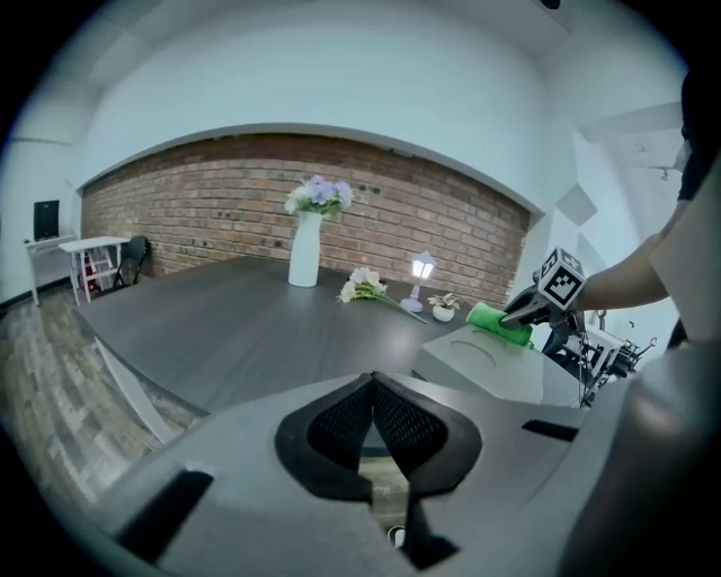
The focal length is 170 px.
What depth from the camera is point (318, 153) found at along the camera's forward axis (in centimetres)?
71.9

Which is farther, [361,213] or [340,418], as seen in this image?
[361,213]

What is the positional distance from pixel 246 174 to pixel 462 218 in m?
1.220

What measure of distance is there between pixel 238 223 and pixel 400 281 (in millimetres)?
957

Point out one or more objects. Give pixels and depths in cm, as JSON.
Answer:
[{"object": "vase", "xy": [304, 253], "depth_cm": 51.2}]

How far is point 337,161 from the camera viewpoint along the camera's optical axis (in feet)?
2.418

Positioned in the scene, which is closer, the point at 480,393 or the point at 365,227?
the point at 480,393

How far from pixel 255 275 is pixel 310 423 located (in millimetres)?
613

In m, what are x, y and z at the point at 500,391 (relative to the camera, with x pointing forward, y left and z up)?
(0.159, -0.168, -0.128)

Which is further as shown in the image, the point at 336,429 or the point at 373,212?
the point at 373,212

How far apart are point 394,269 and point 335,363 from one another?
725mm

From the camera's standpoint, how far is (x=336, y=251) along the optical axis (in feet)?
2.819

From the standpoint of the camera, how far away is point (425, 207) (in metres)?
0.823

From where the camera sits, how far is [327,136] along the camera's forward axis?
694 millimetres

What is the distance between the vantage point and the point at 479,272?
0.935 meters

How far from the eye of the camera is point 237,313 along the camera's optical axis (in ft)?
0.969

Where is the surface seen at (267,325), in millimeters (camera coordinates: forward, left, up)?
(290, 182, -69)

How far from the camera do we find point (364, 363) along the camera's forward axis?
0.832ft
